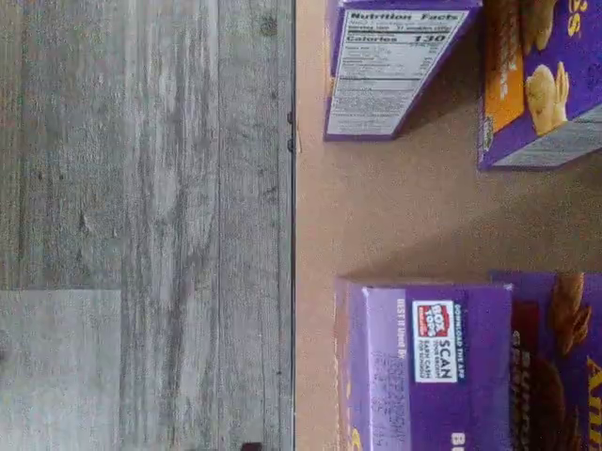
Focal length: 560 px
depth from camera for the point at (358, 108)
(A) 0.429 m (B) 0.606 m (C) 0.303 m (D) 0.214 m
(C)
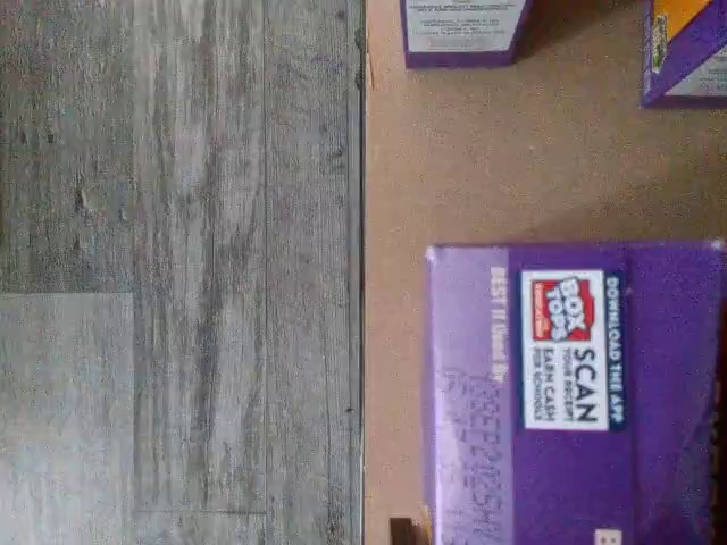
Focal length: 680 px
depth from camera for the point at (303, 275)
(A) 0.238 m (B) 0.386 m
(B)
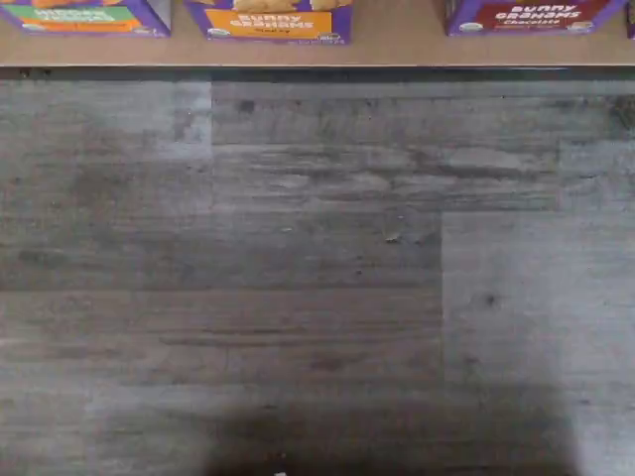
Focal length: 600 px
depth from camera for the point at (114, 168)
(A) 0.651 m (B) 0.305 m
(A)
